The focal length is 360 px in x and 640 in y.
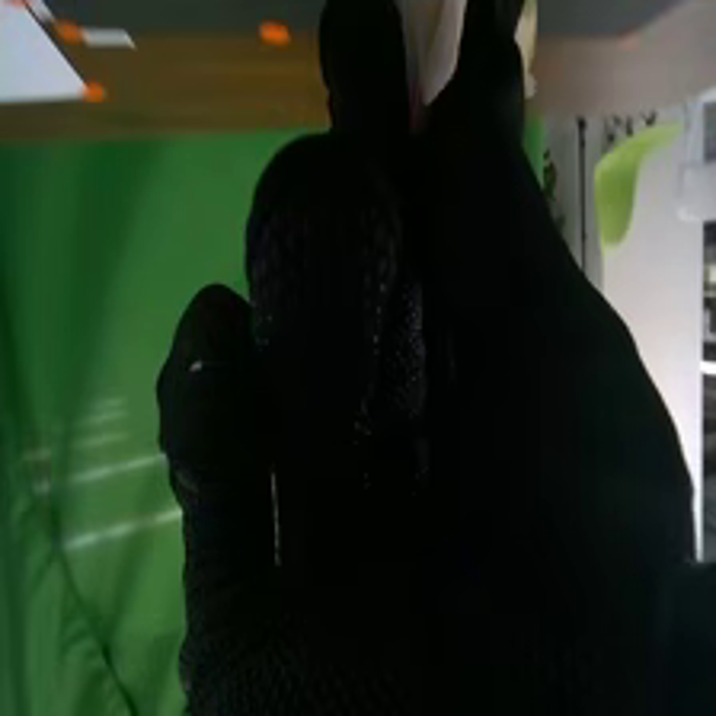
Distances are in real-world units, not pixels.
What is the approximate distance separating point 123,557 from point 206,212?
26.26 inches

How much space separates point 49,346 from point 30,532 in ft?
1.024

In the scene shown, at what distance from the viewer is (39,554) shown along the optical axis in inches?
41.68

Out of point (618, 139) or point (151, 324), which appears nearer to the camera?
point (151, 324)

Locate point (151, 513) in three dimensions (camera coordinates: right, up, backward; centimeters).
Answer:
(-67.3, -28.4, -115.2)

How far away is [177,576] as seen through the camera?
1185 millimetres

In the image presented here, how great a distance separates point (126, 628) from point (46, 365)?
1.675 feet

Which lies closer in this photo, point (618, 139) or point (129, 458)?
point (129, 458)

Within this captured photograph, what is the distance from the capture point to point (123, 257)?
1065mm

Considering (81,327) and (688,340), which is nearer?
(81,327)

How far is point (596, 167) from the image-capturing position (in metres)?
2.492

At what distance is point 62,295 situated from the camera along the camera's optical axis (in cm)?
103.3

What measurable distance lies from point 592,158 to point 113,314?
2.843 metres

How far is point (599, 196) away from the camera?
2533 millimetres

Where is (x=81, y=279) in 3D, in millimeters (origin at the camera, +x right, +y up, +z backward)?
(-814, 124, -1041)

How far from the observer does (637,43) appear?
32.1cm

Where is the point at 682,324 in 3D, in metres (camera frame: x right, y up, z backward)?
(2.550, 0.140, -2.846)

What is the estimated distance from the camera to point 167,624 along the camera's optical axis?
1.182 m

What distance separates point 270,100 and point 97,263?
101.9 cm

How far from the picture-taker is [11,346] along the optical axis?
1.020m

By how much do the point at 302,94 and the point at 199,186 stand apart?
94.5cm
